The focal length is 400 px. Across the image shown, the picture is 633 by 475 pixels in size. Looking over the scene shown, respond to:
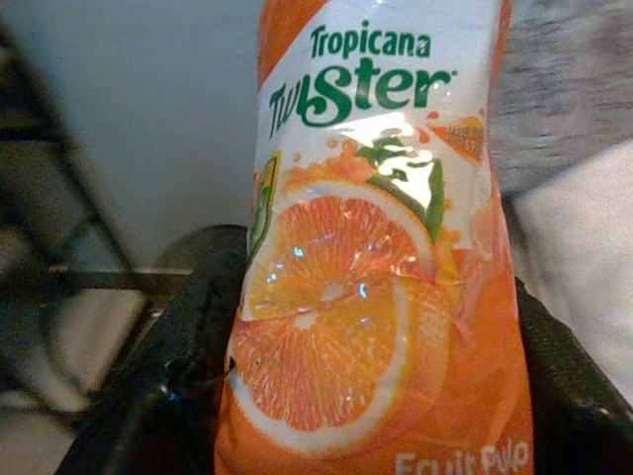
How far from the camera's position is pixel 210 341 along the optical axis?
65 mm

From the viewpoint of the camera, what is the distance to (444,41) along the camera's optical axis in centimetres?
6.9

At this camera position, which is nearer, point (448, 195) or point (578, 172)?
point (448, 195)

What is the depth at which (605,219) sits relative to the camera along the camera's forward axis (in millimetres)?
408

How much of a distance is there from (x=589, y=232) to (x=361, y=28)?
445 millimetres

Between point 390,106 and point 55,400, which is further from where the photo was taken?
point 55,400

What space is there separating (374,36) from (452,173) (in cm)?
2.7

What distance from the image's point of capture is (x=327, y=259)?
0.063 m

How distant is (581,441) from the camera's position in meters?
0.056

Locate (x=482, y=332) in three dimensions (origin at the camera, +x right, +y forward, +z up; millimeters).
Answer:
(25, 62, -15)

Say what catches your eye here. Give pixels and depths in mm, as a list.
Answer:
- glossy label (372, 247): 63 mm

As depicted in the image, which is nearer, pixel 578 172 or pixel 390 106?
pixel 390 106

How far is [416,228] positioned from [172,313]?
44 mm

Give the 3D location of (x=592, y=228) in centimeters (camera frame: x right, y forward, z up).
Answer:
(28.5, 41.4, 0.4)

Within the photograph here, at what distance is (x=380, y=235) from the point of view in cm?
6.3

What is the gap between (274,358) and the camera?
0.060 meters

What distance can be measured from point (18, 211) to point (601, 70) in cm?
106.4

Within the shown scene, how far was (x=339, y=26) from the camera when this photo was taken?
69 mm
